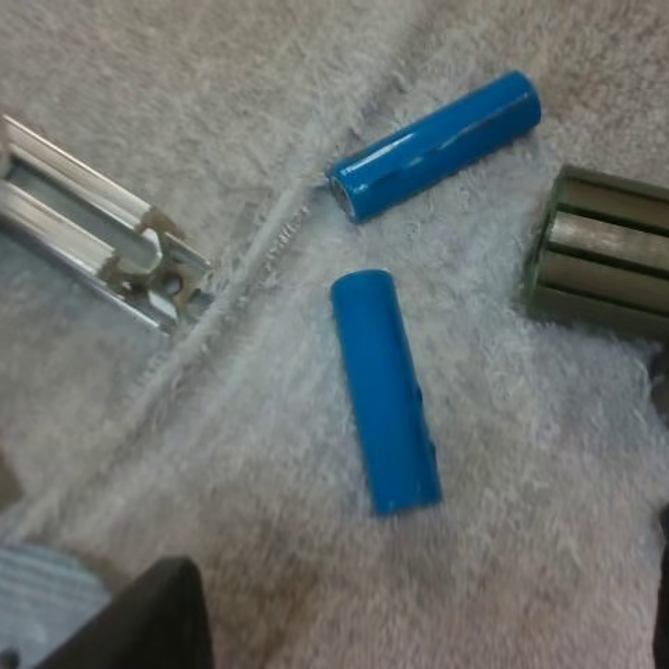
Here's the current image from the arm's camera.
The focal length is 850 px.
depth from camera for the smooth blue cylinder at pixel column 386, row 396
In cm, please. Around 22.2cm.
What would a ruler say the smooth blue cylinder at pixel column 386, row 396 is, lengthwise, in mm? Around 66mm.
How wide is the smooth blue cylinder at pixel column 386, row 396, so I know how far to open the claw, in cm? Around 1.8cm.
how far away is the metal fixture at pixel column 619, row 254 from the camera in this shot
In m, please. Around 0.213m.
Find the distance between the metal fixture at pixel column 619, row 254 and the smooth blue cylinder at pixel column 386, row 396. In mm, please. Around 69mm.
